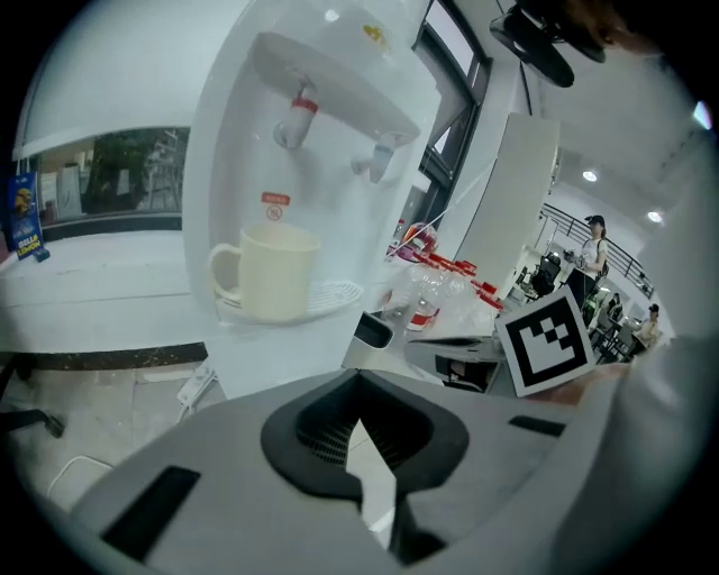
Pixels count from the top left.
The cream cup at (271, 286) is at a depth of 15 cm.
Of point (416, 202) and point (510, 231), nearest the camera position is point (510, 231).
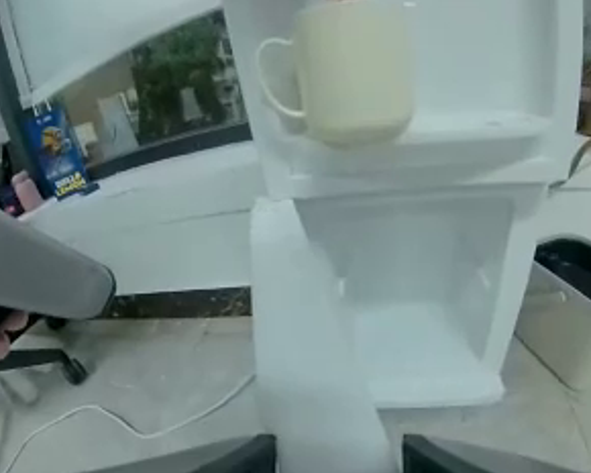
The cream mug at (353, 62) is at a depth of 19 cm.
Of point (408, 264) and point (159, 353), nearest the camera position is point (408, 264).
